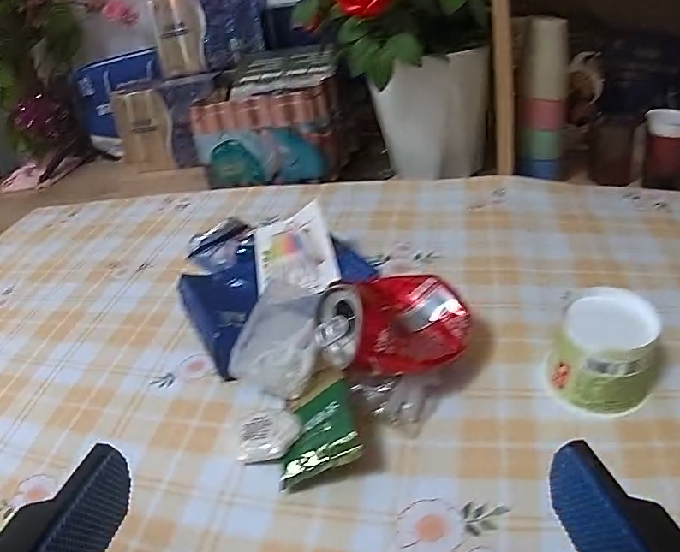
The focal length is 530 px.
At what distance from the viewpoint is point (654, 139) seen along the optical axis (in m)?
0.61

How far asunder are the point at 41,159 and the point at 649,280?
4.045ft

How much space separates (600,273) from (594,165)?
303mm

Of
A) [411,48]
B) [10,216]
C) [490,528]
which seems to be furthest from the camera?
[10,216]

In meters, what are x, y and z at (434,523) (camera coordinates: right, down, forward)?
(0.053, 0.137, 0.267)

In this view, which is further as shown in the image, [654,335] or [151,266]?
[151,266]

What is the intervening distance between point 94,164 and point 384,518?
1.09 m

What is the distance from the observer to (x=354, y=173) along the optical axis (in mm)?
777

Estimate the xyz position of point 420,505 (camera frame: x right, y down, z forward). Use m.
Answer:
(0.046, 0.130, 0.279)

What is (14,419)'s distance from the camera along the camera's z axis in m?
0.37

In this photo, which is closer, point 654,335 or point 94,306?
point 654,335

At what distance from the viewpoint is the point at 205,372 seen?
40.2 cm

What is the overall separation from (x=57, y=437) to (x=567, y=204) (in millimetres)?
575

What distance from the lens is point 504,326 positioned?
406mm

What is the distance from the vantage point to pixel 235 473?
0.31 metres

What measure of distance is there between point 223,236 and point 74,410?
25.7cm

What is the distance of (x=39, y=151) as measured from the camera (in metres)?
1.08

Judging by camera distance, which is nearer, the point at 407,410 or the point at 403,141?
the point at 407,410

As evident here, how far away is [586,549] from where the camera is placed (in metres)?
0.09

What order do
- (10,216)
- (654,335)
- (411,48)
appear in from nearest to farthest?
(654,335) < (411,48) < (10,216)

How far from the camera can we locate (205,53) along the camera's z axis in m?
0.86

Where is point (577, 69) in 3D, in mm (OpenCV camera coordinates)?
(369, -327, 723)

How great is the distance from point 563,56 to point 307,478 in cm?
58.3
